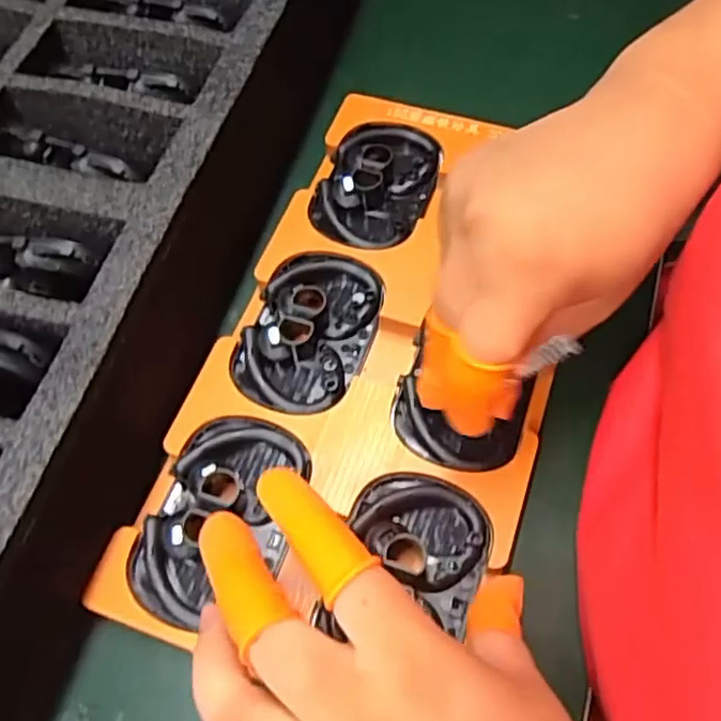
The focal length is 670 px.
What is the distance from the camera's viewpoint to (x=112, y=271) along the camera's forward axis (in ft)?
0.86

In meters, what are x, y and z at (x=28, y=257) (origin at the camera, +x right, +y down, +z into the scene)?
(-0.135, -0.042, 0.274)

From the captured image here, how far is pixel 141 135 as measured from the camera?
32.1 centimetres

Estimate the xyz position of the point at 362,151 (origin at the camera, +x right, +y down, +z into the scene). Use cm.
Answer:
(0.1, -11.5, 37.1)

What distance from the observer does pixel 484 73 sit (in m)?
0.48

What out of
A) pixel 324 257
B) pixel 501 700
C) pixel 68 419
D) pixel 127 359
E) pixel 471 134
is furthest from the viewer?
pixel 471 134

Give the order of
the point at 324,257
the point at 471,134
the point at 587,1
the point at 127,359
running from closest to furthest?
the point at 127,359 → the point at 324,257 → the point at 471,134 → the point at 587,1

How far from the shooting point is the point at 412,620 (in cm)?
20.3

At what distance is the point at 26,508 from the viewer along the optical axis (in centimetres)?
22.0

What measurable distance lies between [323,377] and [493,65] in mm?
288

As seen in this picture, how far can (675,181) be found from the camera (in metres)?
0.21

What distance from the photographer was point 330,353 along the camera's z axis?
324 mm

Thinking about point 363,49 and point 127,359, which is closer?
point 127,359

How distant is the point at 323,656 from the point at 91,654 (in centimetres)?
12.5

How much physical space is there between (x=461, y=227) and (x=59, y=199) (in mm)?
170

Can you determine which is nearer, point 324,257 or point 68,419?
point 68,419

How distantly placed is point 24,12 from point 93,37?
3.9cm

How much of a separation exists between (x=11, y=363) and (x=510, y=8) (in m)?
0.40

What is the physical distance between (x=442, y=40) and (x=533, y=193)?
1.025ft

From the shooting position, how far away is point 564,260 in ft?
0.68

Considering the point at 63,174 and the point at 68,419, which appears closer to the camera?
the point at 68,419

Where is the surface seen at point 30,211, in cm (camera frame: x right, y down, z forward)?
(-14.2, -6.4, 28.9)

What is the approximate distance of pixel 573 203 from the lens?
8.24 inches
